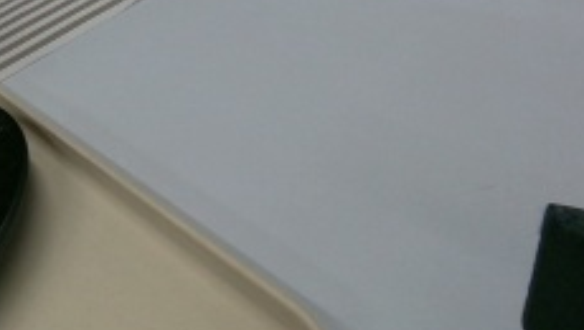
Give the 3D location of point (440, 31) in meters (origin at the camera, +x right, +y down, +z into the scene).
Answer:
(0.076, -0.070, 0.309)

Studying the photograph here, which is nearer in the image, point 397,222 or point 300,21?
point 397,222

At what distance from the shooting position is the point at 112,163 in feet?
0.846

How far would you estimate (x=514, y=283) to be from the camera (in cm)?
18.6

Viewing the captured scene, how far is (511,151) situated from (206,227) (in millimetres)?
124

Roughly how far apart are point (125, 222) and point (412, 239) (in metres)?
0.113

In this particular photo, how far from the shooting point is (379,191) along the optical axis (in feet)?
0.735

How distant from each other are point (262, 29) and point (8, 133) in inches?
6.37

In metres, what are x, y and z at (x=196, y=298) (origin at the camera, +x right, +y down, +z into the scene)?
(-0.034, 0.047, 0.190)

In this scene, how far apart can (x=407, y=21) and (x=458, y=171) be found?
12.4 centimetres

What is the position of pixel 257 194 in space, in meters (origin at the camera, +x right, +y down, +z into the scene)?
(-0.015, 0.012, 0.231)

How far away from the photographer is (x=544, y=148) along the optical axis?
0.760ft

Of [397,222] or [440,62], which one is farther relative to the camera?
[440,62]

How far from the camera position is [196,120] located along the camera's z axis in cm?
27.7

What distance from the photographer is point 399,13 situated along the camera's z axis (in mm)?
329

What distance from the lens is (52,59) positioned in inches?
13.81

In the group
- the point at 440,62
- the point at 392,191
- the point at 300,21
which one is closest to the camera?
the point at 392,191

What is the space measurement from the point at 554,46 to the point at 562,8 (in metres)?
0.038

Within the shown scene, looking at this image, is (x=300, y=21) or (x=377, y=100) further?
(x=300, y=21)

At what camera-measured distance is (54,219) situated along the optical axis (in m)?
0.229

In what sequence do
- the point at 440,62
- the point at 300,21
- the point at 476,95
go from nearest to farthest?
1. the point at 476,95
2. the point at 440,62
3. the point at 300,21

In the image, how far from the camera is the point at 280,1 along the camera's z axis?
364mm

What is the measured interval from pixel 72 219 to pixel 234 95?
108 millimetres
